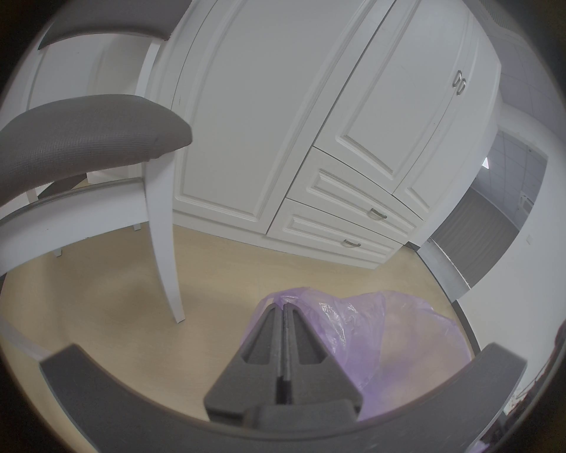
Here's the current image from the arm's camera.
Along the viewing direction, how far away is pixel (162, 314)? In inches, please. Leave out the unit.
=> 11.7
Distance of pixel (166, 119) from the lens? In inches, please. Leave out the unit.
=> 3.3
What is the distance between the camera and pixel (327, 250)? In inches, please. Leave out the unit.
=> 27.9
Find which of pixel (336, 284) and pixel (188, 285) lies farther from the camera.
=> pixel (336, 284)
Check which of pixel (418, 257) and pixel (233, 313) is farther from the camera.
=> pixel (418, 257)
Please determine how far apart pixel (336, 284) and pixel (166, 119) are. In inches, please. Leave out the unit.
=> 30.2
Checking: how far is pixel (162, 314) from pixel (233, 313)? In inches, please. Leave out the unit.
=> 7.8
